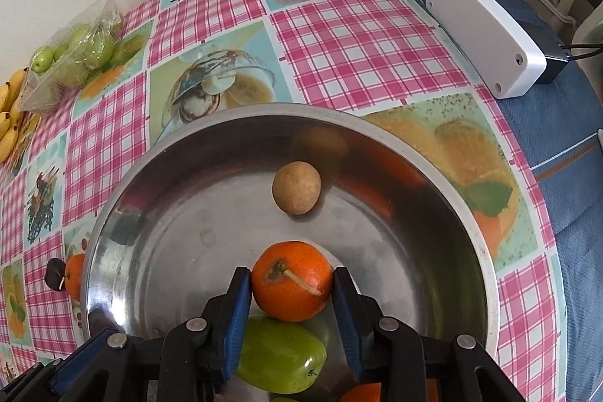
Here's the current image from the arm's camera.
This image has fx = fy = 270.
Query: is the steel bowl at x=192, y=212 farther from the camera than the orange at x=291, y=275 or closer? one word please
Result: farther
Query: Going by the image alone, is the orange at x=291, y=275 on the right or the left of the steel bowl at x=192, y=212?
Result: right
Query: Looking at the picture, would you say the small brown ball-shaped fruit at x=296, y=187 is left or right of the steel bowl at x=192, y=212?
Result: right
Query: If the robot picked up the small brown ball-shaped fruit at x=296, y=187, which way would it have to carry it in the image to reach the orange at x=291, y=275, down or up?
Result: down
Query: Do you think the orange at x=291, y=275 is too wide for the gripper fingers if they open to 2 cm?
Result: yes
